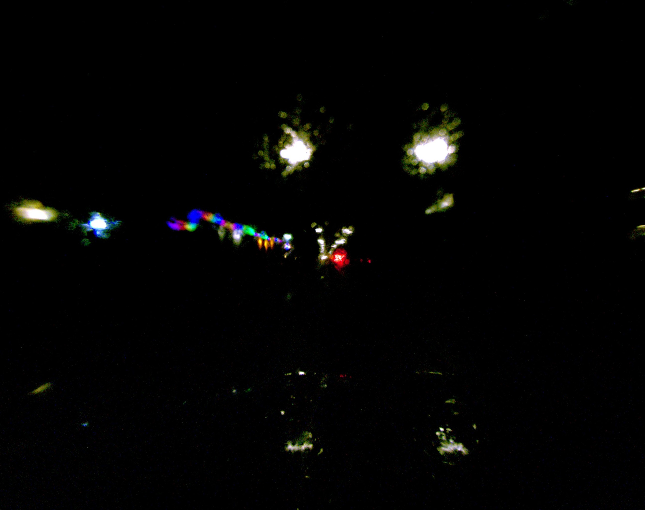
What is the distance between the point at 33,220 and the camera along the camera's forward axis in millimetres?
8818

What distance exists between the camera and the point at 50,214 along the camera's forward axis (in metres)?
9.80

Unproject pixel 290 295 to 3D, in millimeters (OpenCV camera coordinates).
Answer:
(-1444, 1629, 9805)

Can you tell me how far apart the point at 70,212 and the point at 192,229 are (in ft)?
26.2

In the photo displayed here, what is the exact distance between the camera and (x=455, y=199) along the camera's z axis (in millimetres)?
39583

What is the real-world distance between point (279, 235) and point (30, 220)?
40.4m

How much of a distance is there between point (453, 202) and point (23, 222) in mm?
47173

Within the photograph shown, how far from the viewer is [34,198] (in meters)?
9.14

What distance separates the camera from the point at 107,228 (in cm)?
2569

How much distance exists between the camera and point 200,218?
18844 millimetres

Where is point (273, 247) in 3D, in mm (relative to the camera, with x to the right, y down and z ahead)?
(-9815, -2021, 44363)

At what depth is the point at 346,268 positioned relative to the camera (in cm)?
2882

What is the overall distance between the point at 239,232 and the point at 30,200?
18.3m

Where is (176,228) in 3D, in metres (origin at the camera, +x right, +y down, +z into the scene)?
(-10.86, -2.12, 16.71)

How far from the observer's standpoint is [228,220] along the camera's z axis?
24.3m

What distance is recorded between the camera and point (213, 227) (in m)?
20.6
